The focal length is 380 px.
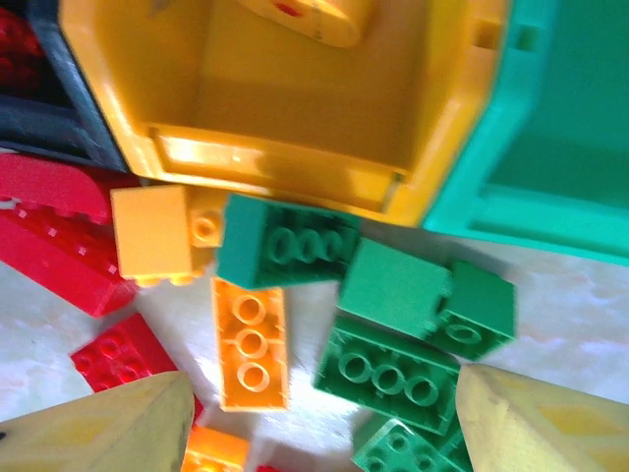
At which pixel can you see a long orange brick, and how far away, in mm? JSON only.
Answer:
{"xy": [251, 344], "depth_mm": 178}

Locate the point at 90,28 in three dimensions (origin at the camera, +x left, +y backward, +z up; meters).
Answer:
(0.065, -0.108, 0.060)

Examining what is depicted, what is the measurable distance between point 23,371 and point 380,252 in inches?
8.07

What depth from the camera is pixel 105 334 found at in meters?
0.184

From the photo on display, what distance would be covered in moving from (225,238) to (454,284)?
0.324 ft

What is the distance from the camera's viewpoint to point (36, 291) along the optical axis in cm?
20.2

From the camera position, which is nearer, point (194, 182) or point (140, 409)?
point (140, 409)

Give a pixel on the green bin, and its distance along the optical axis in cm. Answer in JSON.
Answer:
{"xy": [550, 167], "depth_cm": 17.8}

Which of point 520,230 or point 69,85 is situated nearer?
point 69,85

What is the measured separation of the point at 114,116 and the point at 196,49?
5.9 centimetres

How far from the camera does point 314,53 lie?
17.7 cm

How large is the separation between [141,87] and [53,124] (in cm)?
4.4

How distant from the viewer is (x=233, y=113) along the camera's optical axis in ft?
0.596

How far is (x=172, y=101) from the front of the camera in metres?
0.158

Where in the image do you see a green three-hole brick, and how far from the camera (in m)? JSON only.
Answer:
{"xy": [388, 374], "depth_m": 0.179}

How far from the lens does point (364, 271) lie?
0.160 meters

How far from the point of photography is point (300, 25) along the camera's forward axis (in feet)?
0.544

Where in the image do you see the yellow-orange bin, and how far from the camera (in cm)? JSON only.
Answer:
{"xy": [285, 157], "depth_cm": 14.2}

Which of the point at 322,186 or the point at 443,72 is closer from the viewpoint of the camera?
the point at 443,72

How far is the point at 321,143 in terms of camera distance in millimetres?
181

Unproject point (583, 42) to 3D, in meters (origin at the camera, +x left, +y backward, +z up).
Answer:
(-0.120, -0.171, 0.088)
